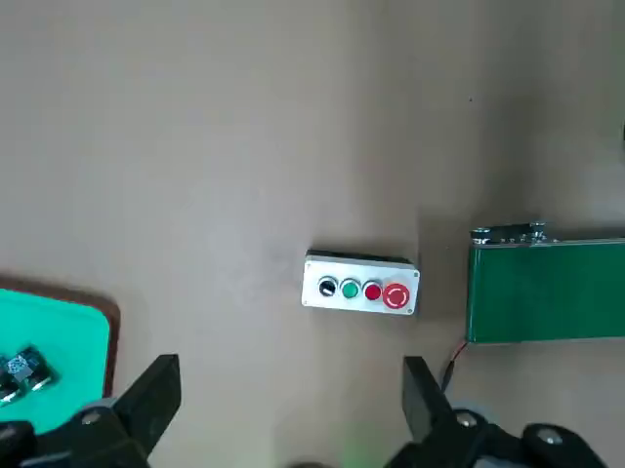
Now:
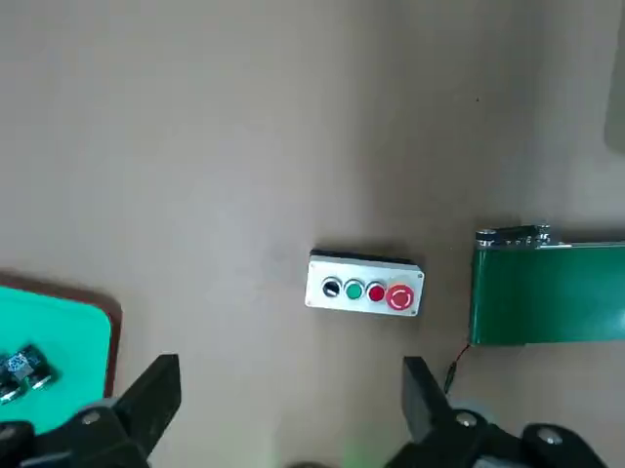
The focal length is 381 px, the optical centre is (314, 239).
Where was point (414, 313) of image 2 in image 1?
[410, 311]
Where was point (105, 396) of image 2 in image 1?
[105, 396]
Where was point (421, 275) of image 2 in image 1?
[417, 274]
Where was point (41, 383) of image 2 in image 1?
[40, 385]
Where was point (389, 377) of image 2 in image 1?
[387, 377]
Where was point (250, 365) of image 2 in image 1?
[248, 365]
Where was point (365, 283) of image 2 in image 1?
[361, 282]
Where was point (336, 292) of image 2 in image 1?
[332, 292]
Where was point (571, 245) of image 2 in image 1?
[567, 242]
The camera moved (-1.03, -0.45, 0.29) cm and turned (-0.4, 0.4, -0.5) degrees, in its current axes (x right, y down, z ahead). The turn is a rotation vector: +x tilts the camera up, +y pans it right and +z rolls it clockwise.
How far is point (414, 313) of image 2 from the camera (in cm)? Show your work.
Same point in image 1: (410, 311)
Lens distortion: small
With the camera's turn undone = (410, 311) rotated by (0.4, -0.4, 0.5) degrees = (406, 309)
Parallax in x = 406 - 414 = -8 px, too small to triangulate
Depth by eye ≈ 56.3 cm
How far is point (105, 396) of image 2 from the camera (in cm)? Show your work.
Same point in image 1: (105, 396)
Lens distortion: small
With the camera's turn undone = (105, 396) rotated by (0.4, -0.4, 0.5) degrees = (101, 392)
Parallax in x = 101 - 105 = -4 px, too small to triangulate
Depth by eye ≈ 66.6 cm
